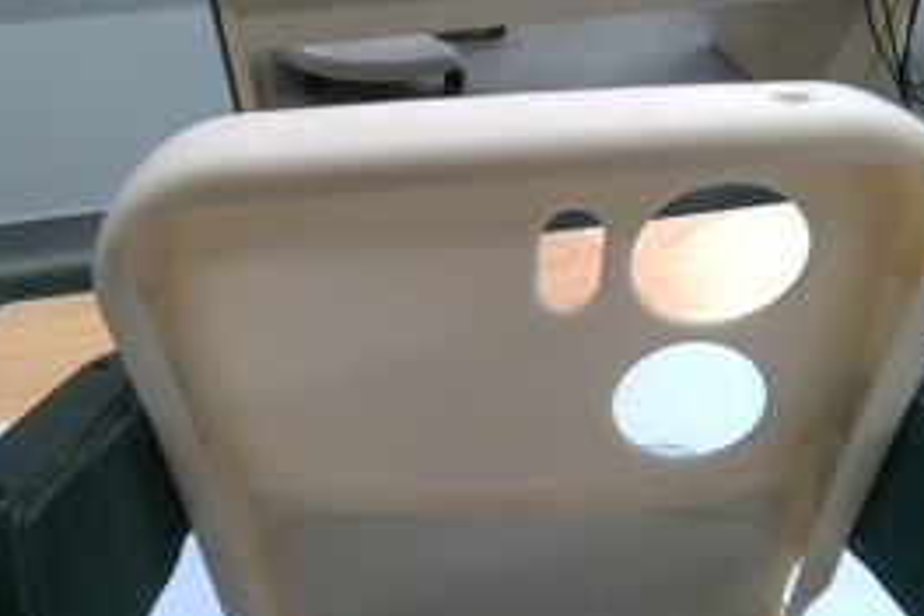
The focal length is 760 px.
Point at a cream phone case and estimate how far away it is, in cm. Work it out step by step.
Pixel: (530, 421)
Endpoints: (152, 418), (901, 418)
Size in pixels = 901 − 152 = 749 px
Actual size ≈ 7.5 cm
Distance from the camera = focal length × actual size ÷ size in pixels = 760 × 7.5 ÷ 749 = 7.6 cm
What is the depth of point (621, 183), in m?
0.07
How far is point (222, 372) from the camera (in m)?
0.08
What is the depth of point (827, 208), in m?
0.07
